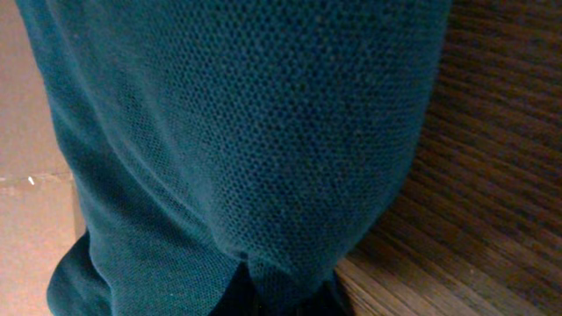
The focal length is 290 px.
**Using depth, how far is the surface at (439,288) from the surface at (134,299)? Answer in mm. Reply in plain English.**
They're about 130 mm apart.

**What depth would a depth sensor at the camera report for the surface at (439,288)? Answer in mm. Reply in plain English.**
It's roughly 76 mm from the lens.

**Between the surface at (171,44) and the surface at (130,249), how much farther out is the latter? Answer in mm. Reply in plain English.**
That's about 58 mm.

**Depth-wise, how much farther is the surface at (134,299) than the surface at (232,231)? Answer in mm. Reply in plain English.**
Around 61 mm deeper.

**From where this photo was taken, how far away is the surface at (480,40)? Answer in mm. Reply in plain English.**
I'd say 61 mm.

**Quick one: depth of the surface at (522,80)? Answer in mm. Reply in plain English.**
58 mm, roughly.

